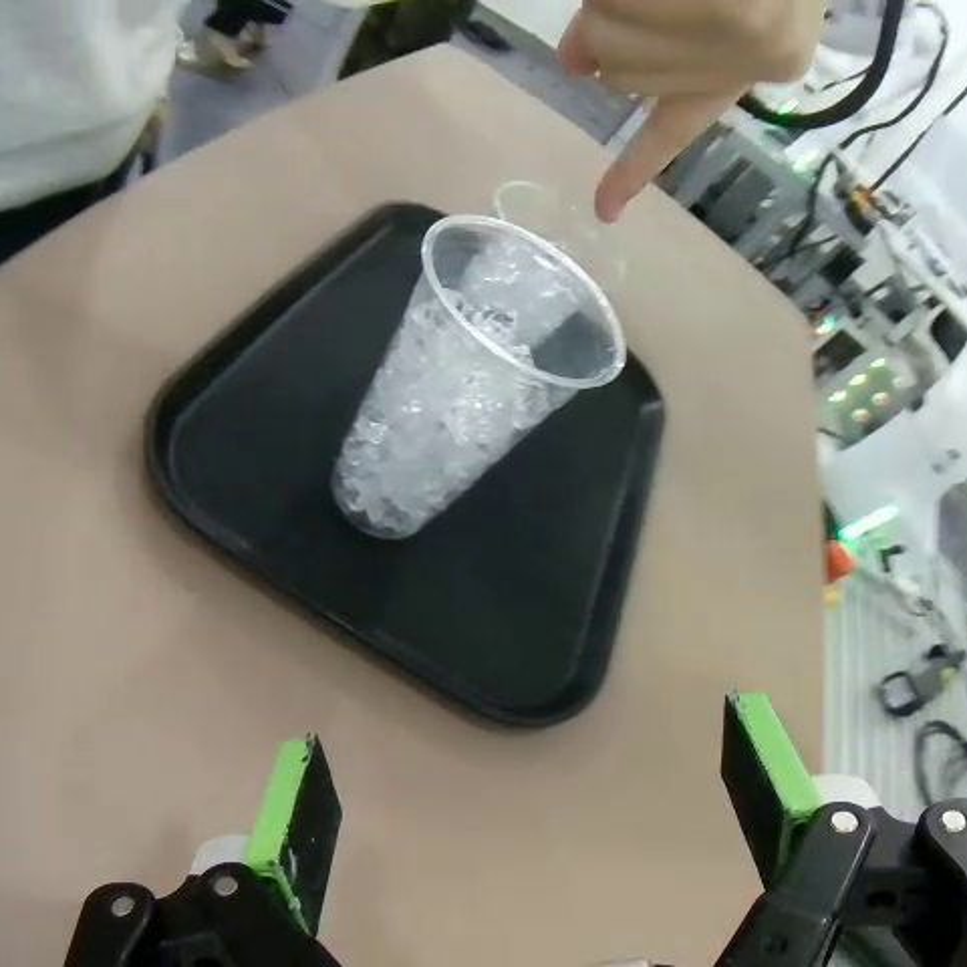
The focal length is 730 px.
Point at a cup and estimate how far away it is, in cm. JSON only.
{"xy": [440, 438], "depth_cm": 29.2}
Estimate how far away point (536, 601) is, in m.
0.397
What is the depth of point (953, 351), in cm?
277.0
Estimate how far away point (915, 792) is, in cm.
72.7
